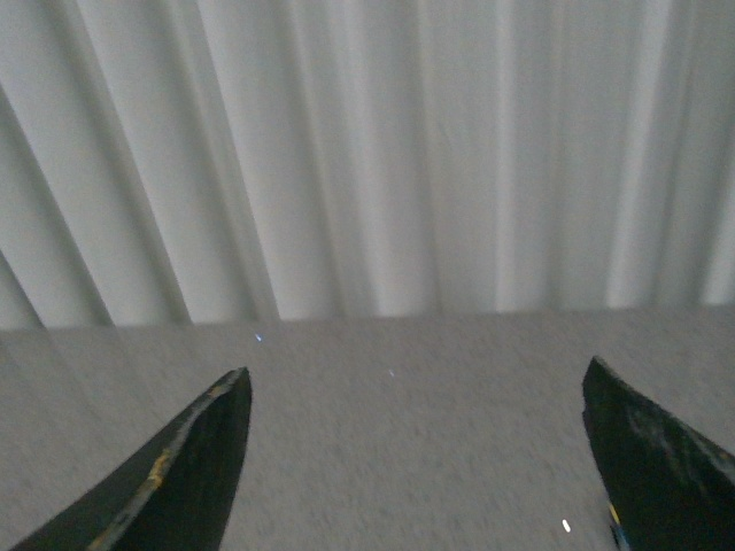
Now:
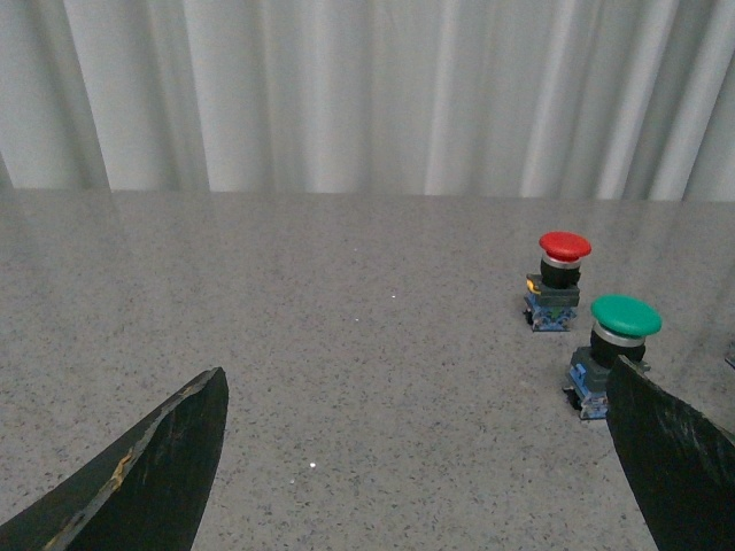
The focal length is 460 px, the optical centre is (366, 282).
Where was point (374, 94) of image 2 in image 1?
[433, 217]
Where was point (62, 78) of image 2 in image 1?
[146, 230]
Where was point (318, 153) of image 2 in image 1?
[381, 279]
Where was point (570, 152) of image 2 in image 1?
[663, 253]
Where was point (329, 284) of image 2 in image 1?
[390, 469]
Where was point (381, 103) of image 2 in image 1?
[442, 225]
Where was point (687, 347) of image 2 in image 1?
out of view
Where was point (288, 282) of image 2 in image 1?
[349, 467]
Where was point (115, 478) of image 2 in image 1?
on the gripper
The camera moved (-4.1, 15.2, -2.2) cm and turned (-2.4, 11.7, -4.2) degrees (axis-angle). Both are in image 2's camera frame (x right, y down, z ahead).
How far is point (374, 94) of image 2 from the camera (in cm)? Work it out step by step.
Match in image 1: (433, 217)
Lens distortion: small
Corrected for the turn = (433, 217) rotated by (2.4, -11.7, 4.2) degrees = (344, 200)
Shift in y = 200 - 94 = 106 px
Pixels from centre = 200 - 282 = -82 px
Depth = (focal length * move down - pixels from centre * move ahead) / shift = (460 * 15.2 - (-82) * (-2.2)) / 106 = (6992 - 180.4) / 106 = 6811.6 / 106 = 64.3 cm
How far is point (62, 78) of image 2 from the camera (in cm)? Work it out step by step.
Match in image 1: (146, 230)
Lens distortion: small
Corrected for the turn = (146, 230) rotated by (2.4, -11.7, 4.2) degrees = (20, 180)
Shift in y = 180 - 78 = 102 px
Pixels from centre = 180 - 282 = -102 px
Depth = (focal length * move down - pixels from centre * move ahead) / shift = (460 * 15.2 - (-102) * (-2.2)) / 102 = (6992 - 224.4) / 102 = 6767.6 / 102 = 66.3 cm
